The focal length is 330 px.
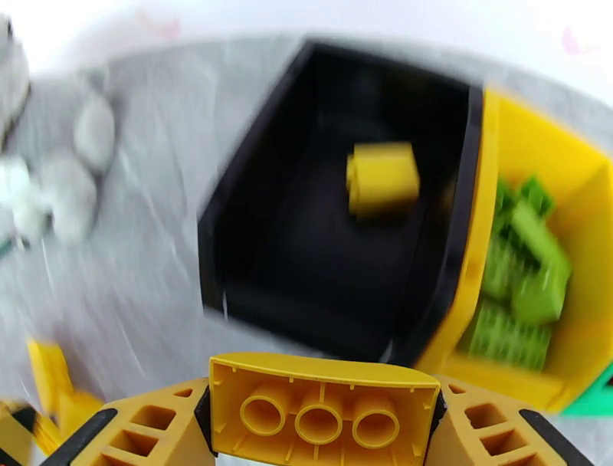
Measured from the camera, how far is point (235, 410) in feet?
0.236

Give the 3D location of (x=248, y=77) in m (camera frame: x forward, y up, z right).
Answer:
(0.279, 0.151, -0.063)

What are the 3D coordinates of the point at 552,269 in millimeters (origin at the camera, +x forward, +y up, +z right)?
(161, -22, 151)

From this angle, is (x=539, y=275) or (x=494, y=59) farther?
(x=494, y=59)

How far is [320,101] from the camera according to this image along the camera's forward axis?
0.228m

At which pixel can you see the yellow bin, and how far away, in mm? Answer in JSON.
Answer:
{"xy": [536, 149], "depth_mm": 176}

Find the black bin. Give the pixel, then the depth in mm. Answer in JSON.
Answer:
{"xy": [299, 253], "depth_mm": 214}

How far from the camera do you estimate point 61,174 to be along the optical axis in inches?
7.53

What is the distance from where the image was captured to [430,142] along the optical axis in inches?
8.61

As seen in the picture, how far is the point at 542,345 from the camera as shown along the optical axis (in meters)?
0.160

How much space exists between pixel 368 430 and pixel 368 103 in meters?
0.203

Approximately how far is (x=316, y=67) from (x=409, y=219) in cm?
12.2

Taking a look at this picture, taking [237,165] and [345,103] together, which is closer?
[237,165]

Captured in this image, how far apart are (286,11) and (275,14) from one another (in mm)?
13

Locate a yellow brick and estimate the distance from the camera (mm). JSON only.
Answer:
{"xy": [322, 410], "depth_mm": 70}

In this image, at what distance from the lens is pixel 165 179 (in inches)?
9.61

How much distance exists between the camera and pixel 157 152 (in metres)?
0.255

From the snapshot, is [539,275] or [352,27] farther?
[352,27]

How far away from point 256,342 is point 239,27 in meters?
0.316

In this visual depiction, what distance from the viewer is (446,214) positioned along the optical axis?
5.98 inches
